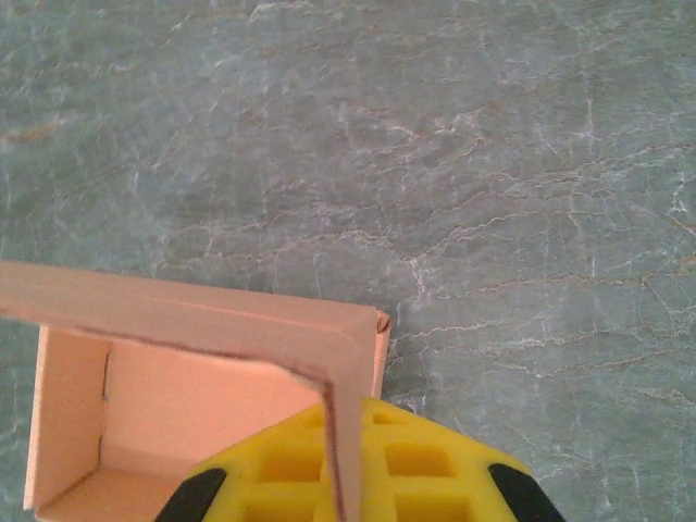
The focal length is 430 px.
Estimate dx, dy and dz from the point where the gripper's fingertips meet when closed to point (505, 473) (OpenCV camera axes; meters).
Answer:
(0.022, -0.004, -0.032)

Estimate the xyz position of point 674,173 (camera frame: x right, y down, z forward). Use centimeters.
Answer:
(17.4, -4.5, 22.7)

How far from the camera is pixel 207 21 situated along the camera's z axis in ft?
0.855

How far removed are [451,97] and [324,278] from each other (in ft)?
0.414

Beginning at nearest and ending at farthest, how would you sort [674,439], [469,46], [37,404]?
[37,404] < [674,439] < [469,46]

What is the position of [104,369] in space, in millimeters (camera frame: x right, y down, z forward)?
(-127, 57, 216)

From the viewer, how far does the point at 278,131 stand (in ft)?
0.809

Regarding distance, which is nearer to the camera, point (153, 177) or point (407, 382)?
point (407, 382)

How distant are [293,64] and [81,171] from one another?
0.142 metres

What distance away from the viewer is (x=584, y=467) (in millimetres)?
209

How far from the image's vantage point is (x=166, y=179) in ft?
0.810

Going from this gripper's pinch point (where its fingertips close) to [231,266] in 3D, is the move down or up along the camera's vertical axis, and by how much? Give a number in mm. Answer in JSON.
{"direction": "up", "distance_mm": 30}

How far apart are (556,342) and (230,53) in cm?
24.8

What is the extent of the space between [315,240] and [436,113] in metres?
0.100

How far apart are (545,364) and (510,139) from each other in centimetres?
12.3

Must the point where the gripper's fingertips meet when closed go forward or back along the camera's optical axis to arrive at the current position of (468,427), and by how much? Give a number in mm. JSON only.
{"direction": "forward", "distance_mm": 122}

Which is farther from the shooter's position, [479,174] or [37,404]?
[479,174]

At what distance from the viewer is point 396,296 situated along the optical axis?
8.97 inches

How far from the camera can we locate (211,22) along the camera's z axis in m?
0.260

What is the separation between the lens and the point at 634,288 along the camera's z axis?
8.66 inches

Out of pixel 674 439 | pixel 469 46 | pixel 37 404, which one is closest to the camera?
pixel 37 404

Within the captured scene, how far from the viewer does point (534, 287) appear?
22.4 centimetres

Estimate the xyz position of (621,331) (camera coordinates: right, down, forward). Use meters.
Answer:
(0.139, 0.038, 0.217)

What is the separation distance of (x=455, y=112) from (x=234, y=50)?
5.43 inches

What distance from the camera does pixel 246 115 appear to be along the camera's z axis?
0.818 ft

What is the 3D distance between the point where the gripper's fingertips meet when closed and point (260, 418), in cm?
13.8

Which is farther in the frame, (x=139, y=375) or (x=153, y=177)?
(x=153, y=177)
